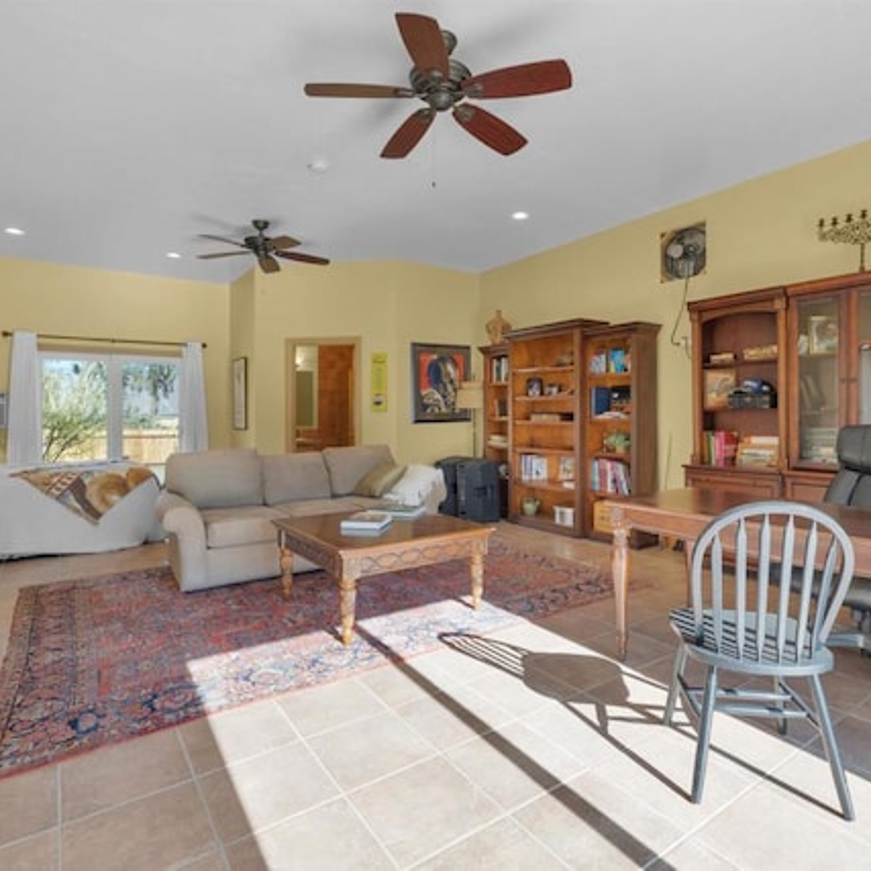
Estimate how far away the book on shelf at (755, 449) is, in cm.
413.3
